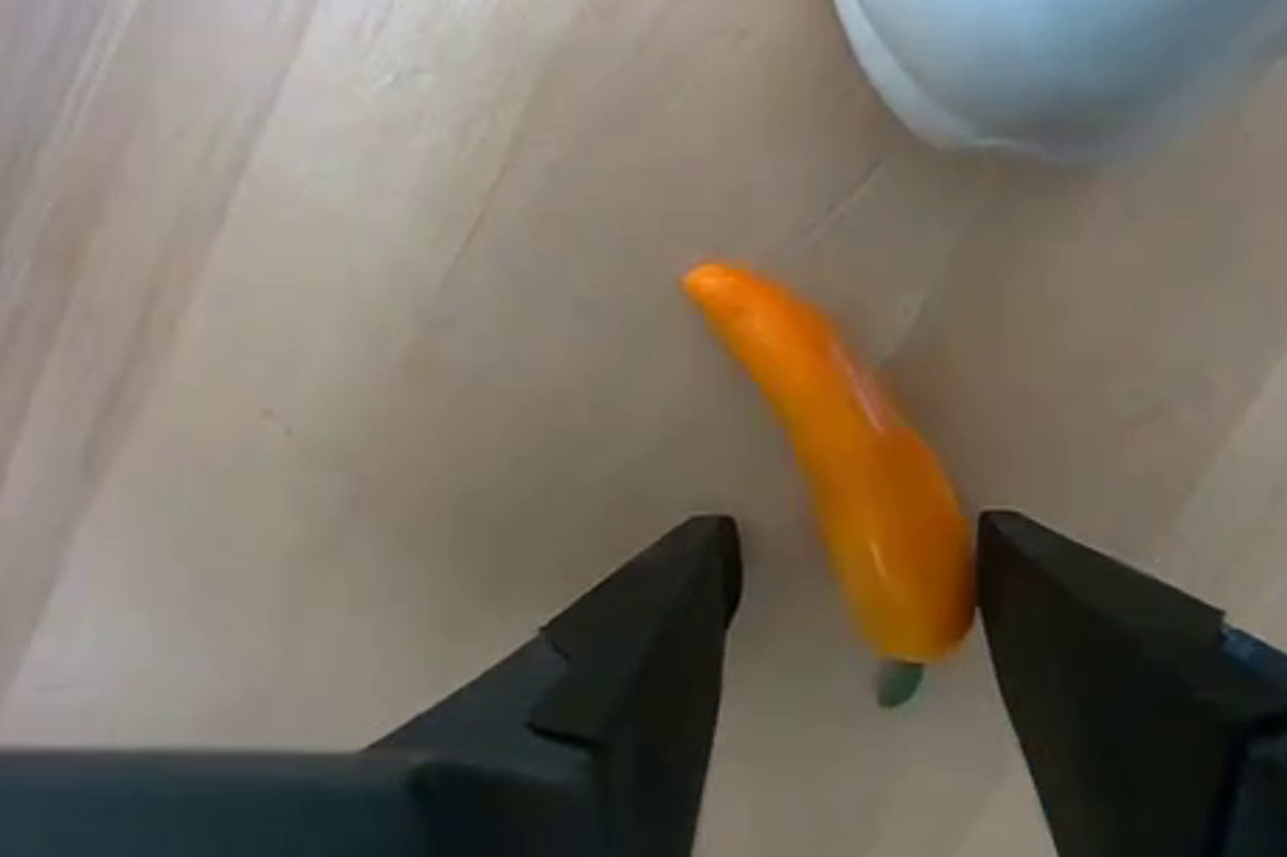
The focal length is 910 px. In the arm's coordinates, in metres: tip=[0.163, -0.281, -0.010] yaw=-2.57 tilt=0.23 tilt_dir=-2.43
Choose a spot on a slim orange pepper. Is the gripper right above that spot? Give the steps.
Slim orange pepper: at (833, 462)
Going straight down, the gripper lands at: (841, 562)
Gap right in the image ≈ -0.004 m
Gap up in the image ≈ 0.017 m
Image right, in the arm's axes = (cos(yaw), sin(yaw)) = (cos(-2.57), sin(-2.57)) = (-0.841, -0.541)
Image up, in the arm's axes = (-sin(yaw), cos(yaw)) = (0.541, -0.841)
Move = gap right × image right + gap up × image up = -0.004 × (-0.841, -0.541) + 0.017 × (0.541, -0.841) = (0.013, -0.012) m
Goal = tip + move = (0.163, -0.281) + (0.013, -0.012) = (0.176, -0.293) m
Length of the move = √(0.013² + (-0.012)²) = 0.018 m
Lined up (within 0.02 m)? 0.018 < 0.02, so yes
